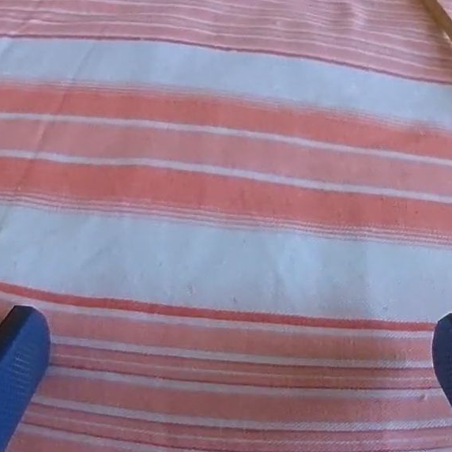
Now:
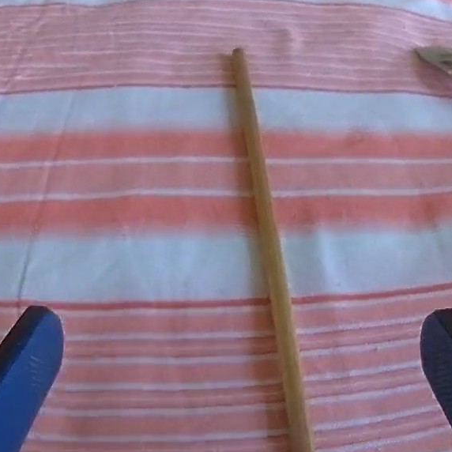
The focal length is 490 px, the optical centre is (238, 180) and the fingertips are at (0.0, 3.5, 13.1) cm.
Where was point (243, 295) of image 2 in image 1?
[262, 308]
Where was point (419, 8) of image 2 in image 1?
out of view
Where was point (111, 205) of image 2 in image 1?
[112, 174]
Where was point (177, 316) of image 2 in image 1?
[173, 326]
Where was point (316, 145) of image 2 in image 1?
[372, 133]
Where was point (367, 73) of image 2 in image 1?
[436, 62]
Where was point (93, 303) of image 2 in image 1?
[71, 296]
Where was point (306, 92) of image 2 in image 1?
[365, 73]
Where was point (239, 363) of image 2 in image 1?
[245, 396]
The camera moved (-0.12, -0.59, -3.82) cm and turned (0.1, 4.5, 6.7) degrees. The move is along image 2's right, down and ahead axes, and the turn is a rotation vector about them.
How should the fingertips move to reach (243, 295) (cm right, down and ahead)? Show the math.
Same point in image 1: (262, 308)
Lens distortion: small
Without the rotation = (262, 308) rotated by (-0.1, -4.5, -6.7) degrees = (238, 307)
Parallax in y = 307 − 295 = 12 px
Pixels from centre = 307 − 180 = 127 px
Depth = (focal length × move down − pixels from centre × move ahead) / parallax = (490 × (-0.59) − 127 × (-3.82)) / 12 = (-289.1 − (-485.14)) / 12 = 196.04 / 12 = 16.3 cm
Right of the camera = (x − centre x) × depth / focal length = (243 − 238) × 16.3 / 490 = 0.2 cm
Down from the camera = (y − centre y) × depth / focal length = (295 − 180) × 16.3 / 490 = 3.8 cm
Offset = (right, down, depth) − fingertips = (0.2, 3.8, 16.3) − (0.0, 3.5, 13.1) = (0.2, 0.3, 3.2) cm
Would the fingertips close on that exact spot? no
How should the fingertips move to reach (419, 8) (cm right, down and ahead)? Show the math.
Same point in image 1: out of view, so can't triangulate
Depth by eye ≈ 30.0 cm
Right of the camera ≈ 12.2 cm
Down from the camera ≈ -11.6 cm
Offset = (right, down, depth) − fingertips = (12.2, -11.6, 30.0) − (0.0, 3.5, 13.1) = (12.2, -15.1, 16.9) cm
Would the fingertips close on that exact spot? no
